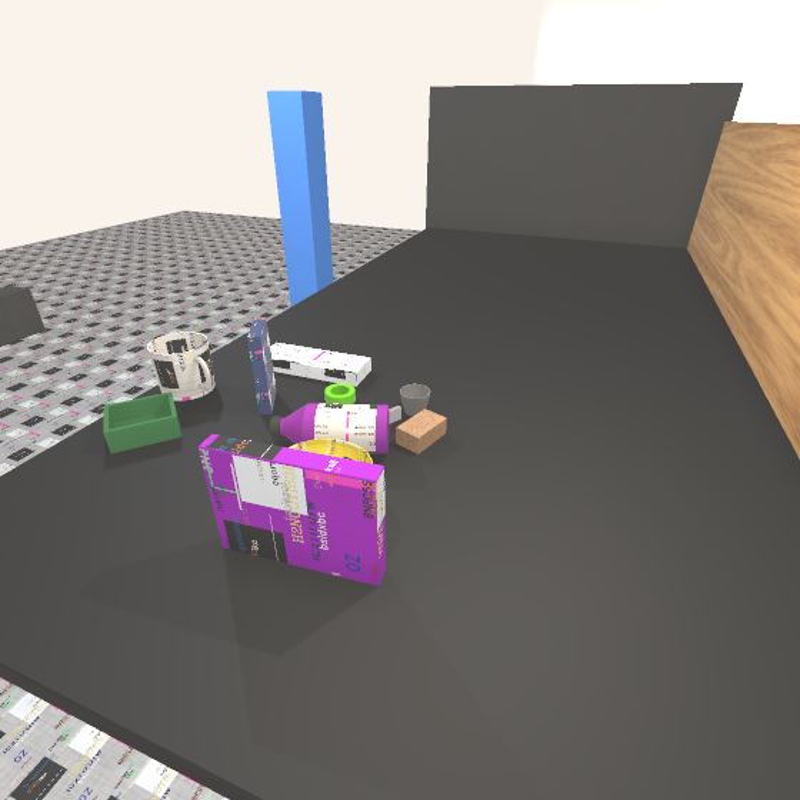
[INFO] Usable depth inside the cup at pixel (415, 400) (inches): 1.2
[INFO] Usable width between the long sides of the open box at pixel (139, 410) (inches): 2.8
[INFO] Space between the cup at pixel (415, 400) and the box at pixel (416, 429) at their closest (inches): 0.7
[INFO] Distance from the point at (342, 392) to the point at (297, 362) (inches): 4.5
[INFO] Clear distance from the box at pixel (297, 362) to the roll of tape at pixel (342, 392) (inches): 1.0
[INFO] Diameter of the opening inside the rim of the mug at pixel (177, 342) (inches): 3.5
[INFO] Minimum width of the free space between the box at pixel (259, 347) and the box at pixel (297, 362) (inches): 2.5
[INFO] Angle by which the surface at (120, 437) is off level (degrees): 89
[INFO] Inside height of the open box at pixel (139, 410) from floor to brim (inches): 1.2
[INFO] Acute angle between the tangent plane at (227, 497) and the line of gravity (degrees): 0
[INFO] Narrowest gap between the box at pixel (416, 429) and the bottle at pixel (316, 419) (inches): 0.4
